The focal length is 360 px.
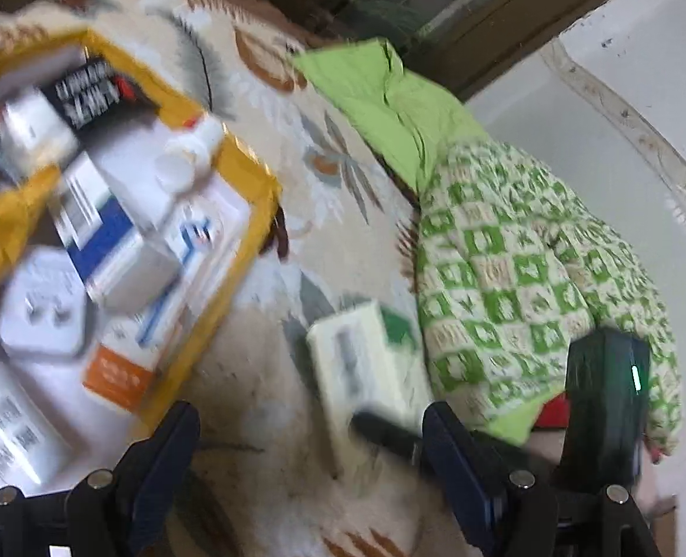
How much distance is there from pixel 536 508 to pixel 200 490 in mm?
161

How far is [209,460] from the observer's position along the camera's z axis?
0.543 feet

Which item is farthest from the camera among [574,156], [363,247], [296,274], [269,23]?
[574,156]

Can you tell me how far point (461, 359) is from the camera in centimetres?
31.7

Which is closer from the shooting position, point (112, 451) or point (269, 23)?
point (112, 451)

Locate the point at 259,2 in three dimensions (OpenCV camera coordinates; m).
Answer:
(-0.142, -0.532, 0.532)

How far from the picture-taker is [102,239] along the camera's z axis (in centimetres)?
12.6

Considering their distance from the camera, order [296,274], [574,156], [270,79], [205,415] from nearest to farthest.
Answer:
[205,415], [296,274], [270,79], [574,156]

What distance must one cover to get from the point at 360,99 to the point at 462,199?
24.7 centimetres

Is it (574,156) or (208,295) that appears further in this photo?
(574,156)

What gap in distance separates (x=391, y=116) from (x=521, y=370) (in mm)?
419

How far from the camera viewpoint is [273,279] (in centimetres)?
26.0

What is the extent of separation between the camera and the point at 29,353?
108 millimetres

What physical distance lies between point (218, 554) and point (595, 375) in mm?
205

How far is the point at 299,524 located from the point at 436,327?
0.746 ft

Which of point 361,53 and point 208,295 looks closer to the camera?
point 208,295

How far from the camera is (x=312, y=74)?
50.1cm

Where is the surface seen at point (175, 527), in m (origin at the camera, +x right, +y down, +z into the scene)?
(-0.081, 0.122, 0.133)

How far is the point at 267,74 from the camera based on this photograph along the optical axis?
1.345 feet

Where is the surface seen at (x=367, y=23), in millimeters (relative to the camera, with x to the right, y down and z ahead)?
(93, -795, 923)

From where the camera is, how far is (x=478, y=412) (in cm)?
30.1

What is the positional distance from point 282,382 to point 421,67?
1.167 m

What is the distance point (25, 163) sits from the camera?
0.127 metres
